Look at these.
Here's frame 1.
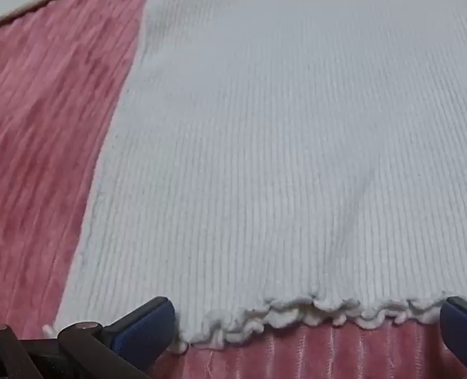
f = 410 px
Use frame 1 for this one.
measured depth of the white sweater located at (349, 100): 215 mm
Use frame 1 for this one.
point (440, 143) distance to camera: 190 mm
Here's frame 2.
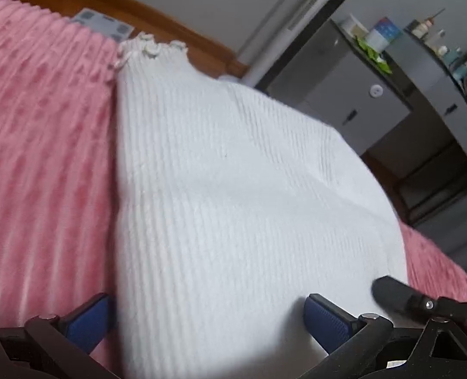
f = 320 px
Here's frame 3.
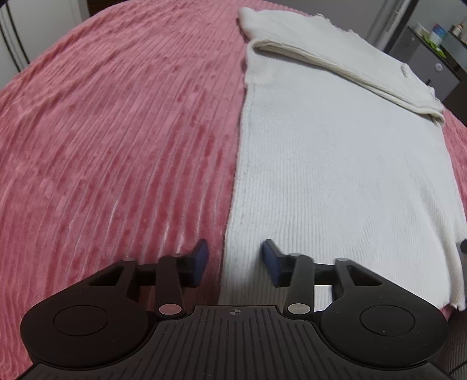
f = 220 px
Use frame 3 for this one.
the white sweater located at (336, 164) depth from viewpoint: 196 mm
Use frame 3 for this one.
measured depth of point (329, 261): 156 mm
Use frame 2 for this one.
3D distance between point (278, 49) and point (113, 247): 1298 mm
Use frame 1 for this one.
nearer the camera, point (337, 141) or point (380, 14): Point (337, 141)
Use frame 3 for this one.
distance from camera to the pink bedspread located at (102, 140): 184 mm
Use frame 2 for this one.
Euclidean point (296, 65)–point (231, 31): 380 mm
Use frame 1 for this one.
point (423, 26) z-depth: 242 mm
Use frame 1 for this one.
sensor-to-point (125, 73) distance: 269 mm
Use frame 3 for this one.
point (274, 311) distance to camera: 61 mm
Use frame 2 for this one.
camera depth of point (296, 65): 1369 mm
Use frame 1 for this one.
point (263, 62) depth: 243 mm
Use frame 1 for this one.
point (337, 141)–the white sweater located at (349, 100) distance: 30 mm
